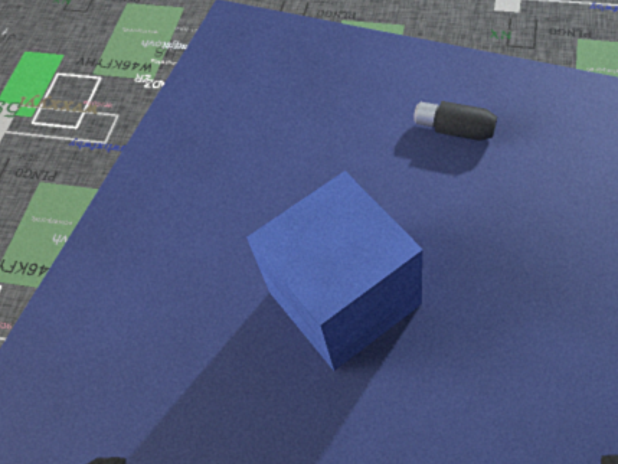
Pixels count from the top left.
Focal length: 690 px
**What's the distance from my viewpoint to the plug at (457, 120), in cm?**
39.0 centimeters

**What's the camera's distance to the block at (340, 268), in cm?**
30.4 centimeters

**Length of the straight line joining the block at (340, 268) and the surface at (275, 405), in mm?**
81 millimeters

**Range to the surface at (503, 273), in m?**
0.355 meters

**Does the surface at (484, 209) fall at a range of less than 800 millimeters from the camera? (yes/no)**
Yes

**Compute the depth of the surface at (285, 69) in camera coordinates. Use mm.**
450 millimeters

